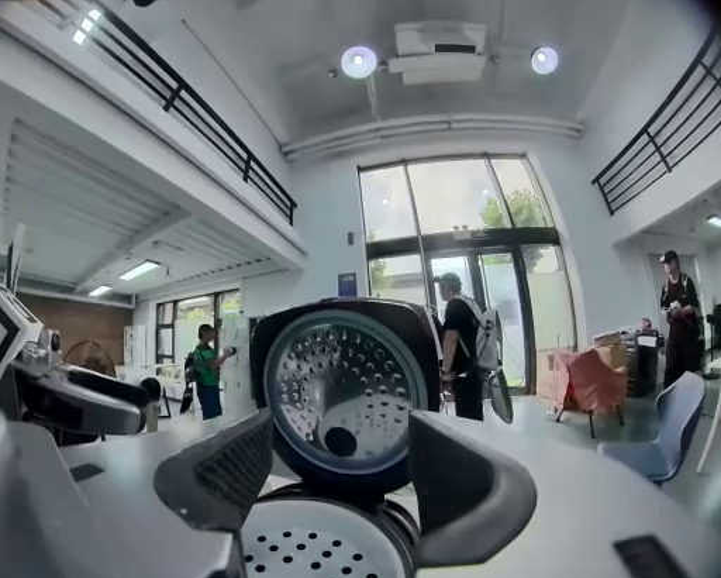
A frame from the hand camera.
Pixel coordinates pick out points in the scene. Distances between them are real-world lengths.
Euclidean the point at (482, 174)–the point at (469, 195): 0.62 m
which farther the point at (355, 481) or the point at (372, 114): the point at (372, 114)
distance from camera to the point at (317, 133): 3.86 m
